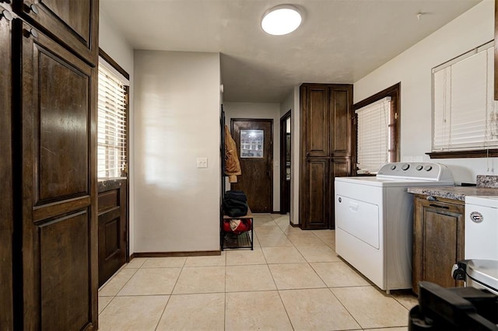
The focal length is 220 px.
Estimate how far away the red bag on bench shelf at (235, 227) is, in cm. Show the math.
Edge pixels: (222, 226), (251, 226)
True size ≈ 36.9 cm
Apparent size = 251 - 222 = 29 px
Depth = focal length * true size / apparent size = 220 * 36.9 / 29 = 279.9 cm
